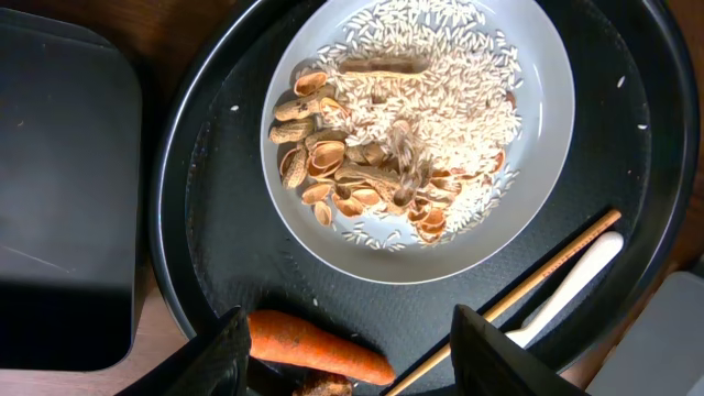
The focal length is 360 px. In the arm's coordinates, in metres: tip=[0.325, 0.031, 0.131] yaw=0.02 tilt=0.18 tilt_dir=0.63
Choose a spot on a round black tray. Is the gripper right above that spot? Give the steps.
Round black tray: at (231, 260)
Spot straight below the gripper: (320, 182)
Offset right in the image ≈ -0.058 m
Offset up in the image ≈ -0.054 m
Image right, in the arm's axes = (cos(yaw), sin(yaw)) = (cos(0.02), sin(0.02)) = (1.000, 0.020)
Image up, in the arm's axes = (-sin(yaw), cos(yaw)) = (-0.020, 1.000)
Move = offset right * image right + offset up * image up = -0.058 * (1.000, 0.020) + (-0.054) * (-0.020, 1.000) = (-0.057, -0.055) m
New position = tip + move = (0.325, 0.031) + (-0.057, -0.055) = (0.268, -0.024) m
Length of the move = sqrt((-0.057)^2 + (-0.055)^2) = 0.079 m
Lined up (within 0.02 m)? 0.079 >= 0.02, so no
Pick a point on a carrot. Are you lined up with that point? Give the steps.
Carrot: at (289, 342)
Spot straight below the gripper: (320, 182)
Offset right in the image ≈ -0.023 m
Offset up in the image ≈ -0.105 m
Image right, in the arm's axes = (cos(yaw), sin(yaw)) = (cos(0.02), sin(0.02)) = (1.000, 0.020)
Image up, in the arm's axes = (-sin(yaw), cos(yaw)) = (-0.020, 1.000)
Move = offset right * image right + offset up * image up = -0.023 * (1.000, 0.020) + (-0.105) * (-0.020, 1.000) = (-0.021, -0.105) m
New position = tip + move = (0.325, 0.031) + (-0.021, -0.105) = (0.304, -0.074) m
Length of the move = sqrt((-0.021)^2 + (-0.105)^2) = 0.107 m
Lined up (within 0.02 m)? 0.107 >= 0.02, so no
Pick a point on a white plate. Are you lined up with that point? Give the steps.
White plate: at (411, 265)
Spot straight below the gripper: (320, 182)
Offset right in the image ≈ 0.063 m
Offset up in the image ≈ -0.063 m
Image right, in the arm's axes = (cos(yaw), sin(yaw)) = (cos(0.02), sin(0.02)) = (1.000, 0.020)
Image up, in the arm's axes = (-sin(yaw), cos(yaw)) = (-0.020, 1.000)
Move = offset right * image right + offset up * image up = 0.063 * (1.000, 0.020) + (-0.063) * (-0.020, 1.000) = (0.064, -0.062) m
New position = tip + move = (0.325, 0.031) + (0.064, -0.062) = (0.389, -0.031) m
Length of the move = sqrt(0.064^2 + (-0.062)^2) = 0.089 m
Lined up (within 0.02 m)? 0.089 >= 0.02, so no
